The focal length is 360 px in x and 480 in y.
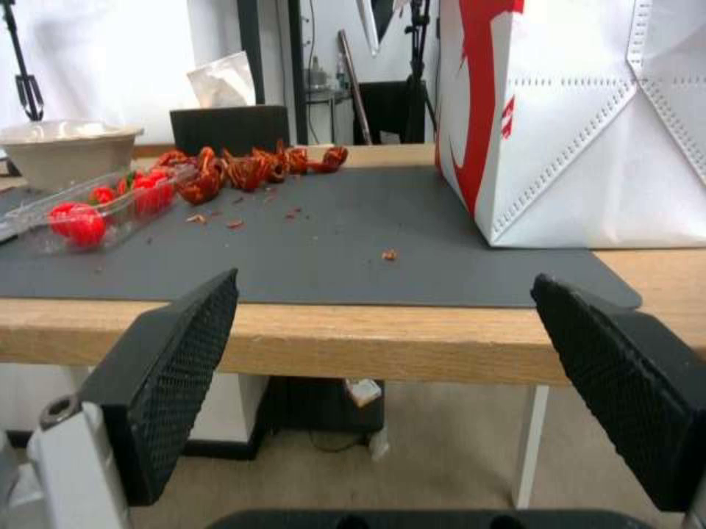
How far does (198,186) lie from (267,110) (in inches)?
13.08

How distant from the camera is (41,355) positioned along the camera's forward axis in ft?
0.776

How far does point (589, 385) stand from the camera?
95 millimetres

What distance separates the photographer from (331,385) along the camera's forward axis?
1320 millimetres

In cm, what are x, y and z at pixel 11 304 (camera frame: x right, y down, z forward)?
(-25.5, 2.2, 26.1)

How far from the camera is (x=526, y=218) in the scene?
0.285m

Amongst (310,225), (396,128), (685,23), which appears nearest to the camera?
(685,23)

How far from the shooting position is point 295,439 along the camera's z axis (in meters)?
1.226

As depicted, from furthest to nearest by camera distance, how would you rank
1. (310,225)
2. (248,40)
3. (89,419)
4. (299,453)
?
(299,453), (248,40), (310,225), (89,419)

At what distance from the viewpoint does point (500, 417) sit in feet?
4.122

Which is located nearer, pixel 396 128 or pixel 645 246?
pixel 645 246

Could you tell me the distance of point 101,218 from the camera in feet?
1.093

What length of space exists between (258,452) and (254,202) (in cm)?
93.3

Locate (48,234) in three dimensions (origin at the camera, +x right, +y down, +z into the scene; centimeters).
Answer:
(-28.9, -2.2, 33.2)

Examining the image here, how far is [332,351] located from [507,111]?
0.187 meters

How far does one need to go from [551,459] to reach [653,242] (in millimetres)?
1007

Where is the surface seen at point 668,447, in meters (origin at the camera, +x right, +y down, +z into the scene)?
(0.063, 0.028, 0.071)

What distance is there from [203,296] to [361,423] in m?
1.142

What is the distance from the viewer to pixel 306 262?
29.3 cm

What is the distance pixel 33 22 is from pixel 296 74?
0.772 metres

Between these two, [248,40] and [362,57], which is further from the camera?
[362,57]

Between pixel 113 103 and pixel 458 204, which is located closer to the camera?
pixel 458 204

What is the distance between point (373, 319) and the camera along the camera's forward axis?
0.716ft
